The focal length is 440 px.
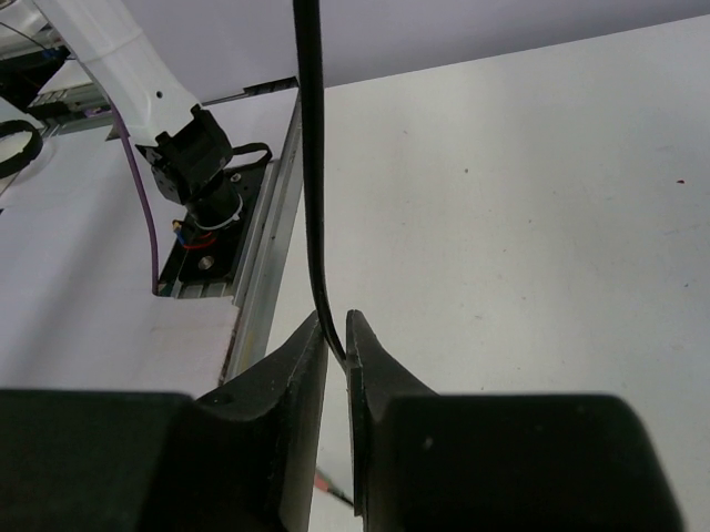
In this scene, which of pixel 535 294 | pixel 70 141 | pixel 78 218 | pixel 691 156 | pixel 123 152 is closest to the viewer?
pixel 535 294

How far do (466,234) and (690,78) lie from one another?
1.149 feet

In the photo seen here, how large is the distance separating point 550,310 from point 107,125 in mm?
855

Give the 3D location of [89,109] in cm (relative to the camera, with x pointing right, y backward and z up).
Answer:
(-55.1, -89.0, 33.9)

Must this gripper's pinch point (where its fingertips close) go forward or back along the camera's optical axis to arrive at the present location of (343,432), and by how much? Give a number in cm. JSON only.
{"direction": "forward", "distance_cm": 20.7}

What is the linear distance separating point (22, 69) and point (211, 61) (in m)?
0.801

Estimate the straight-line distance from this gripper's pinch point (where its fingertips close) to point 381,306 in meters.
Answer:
0.277

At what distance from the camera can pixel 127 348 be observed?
0.471 meters

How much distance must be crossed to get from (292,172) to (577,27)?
0.473 metres

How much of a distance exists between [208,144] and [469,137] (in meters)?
0.315

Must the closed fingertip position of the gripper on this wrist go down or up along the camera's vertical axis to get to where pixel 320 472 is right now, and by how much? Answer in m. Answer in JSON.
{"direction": "down", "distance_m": 0.141}

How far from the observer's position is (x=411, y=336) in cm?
39.6

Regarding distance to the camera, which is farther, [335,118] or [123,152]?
[123,152]

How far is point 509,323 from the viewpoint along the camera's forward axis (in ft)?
1.248

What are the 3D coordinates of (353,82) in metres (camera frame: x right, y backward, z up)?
(-0.003, -0.701, 0.308)

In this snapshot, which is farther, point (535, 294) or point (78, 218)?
point (78, 218)

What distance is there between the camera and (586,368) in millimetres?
341

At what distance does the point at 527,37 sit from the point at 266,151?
1.411ft

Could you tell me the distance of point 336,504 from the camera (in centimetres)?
32.4

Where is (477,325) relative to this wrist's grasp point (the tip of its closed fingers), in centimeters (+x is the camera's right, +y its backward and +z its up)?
(11.5, -23.7, -3.0)

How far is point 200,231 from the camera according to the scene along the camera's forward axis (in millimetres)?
539

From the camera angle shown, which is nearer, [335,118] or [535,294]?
[535,294]

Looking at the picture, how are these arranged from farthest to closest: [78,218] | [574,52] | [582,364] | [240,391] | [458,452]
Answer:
[78,218] > [574,52] > [582,364] > [240,391] > [458,452]

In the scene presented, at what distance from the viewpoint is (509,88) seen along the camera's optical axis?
1.939 ft

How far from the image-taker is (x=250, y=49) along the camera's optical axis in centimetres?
70.2

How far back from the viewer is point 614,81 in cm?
54.5

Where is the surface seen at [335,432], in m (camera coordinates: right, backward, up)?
(-0.016, -0.358, -0.132)
